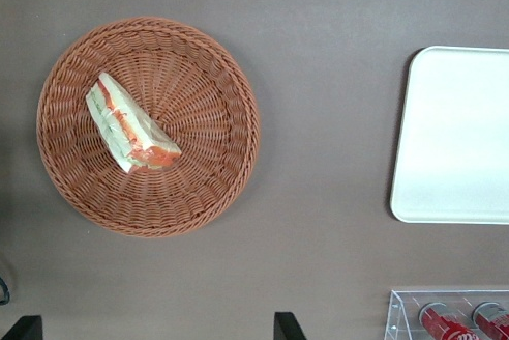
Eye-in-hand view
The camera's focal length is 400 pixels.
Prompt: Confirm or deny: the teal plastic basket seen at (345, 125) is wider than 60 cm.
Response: I don't see the teal plastic basket anywhere in the frame.

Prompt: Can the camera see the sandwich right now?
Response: yes

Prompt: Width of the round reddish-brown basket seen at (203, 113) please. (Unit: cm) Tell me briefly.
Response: About 29.4 cm across.

